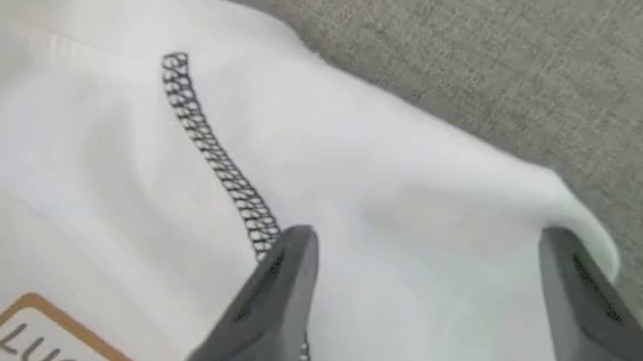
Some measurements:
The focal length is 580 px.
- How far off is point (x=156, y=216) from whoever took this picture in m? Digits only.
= 0.16
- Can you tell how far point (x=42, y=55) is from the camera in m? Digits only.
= 0.17
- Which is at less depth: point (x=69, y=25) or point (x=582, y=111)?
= point (x=582, y=111)
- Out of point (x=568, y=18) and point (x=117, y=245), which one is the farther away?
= point (x=117, y=245)
